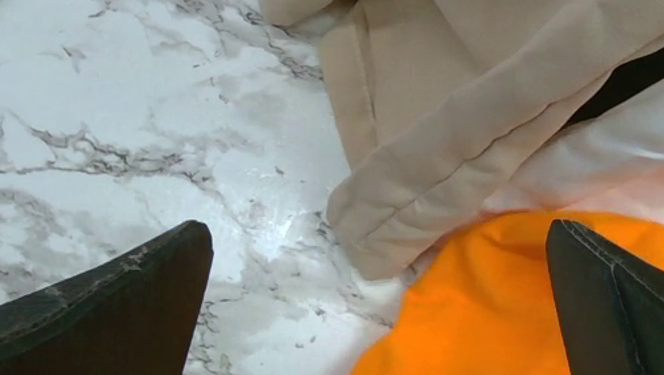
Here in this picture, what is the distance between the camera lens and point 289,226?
0.33 metres

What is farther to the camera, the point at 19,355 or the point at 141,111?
the point at 141,111

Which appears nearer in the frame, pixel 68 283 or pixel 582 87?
pixel 68 283

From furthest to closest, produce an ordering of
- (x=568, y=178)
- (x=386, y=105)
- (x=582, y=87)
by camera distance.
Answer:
(x=386, y=105) → (x=568, y=178) → (x=582, y=87)

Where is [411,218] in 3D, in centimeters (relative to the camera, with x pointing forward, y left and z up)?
(24.0, -3.4, -1.3)

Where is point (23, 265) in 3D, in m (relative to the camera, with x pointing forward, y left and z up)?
(0.328, 0.161, -0.041)

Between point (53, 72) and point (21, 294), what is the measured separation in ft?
0.41

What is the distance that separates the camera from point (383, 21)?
0.33 meters

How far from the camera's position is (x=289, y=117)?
0.34 metres

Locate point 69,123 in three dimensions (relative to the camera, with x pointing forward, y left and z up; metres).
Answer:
(0.343, 0.145, 0.037)

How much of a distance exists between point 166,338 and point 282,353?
19.7 cm

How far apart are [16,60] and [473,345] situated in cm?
29.8

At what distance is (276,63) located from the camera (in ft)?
1.14

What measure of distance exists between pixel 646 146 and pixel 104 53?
29.8cm

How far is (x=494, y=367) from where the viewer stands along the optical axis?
0.26 metres

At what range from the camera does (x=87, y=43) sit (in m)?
0.35

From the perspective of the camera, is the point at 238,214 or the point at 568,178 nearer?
the point at 568,178

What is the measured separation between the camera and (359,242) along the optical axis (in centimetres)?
28.4

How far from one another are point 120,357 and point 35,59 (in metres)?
0.29

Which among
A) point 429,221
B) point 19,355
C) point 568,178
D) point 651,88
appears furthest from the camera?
point 429,221

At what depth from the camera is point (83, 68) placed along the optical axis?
34.9 centimetres

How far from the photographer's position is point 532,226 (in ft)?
0.82

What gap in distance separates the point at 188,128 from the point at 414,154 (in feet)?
0.57
